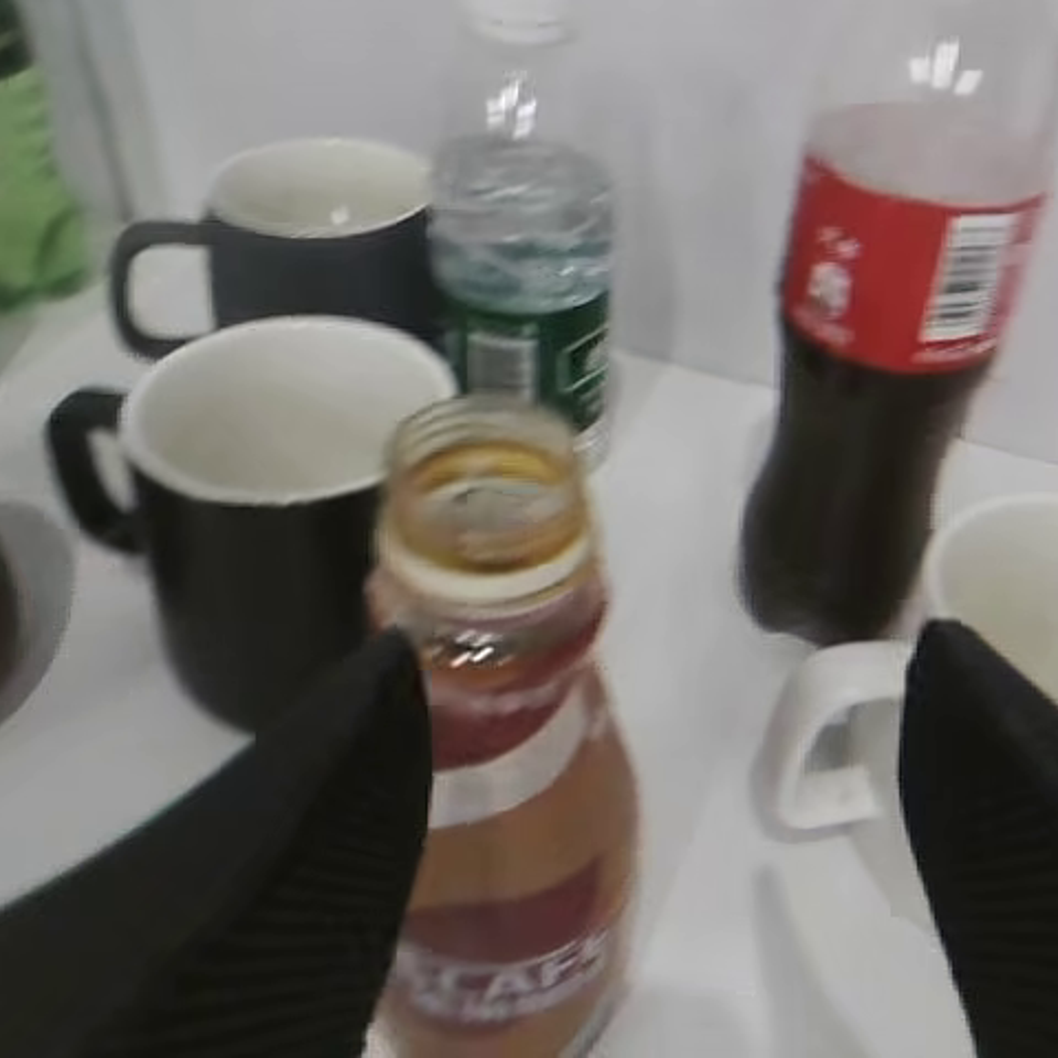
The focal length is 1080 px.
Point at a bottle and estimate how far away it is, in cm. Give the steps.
Position in the image: (926, 170)
Edges: (786, 276), (1001, 334)
Size in the image = √((1001 − 786)² + (334 − 276)²) = 223 px
Real size ≈ 5.3 cm
Distance = focal length × real size ÷ size in the image = 1080 × 5.3 ÷ 223 = 25.7 cm
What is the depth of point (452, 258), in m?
0.321
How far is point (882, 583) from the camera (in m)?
0.300
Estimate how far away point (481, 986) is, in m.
0.175
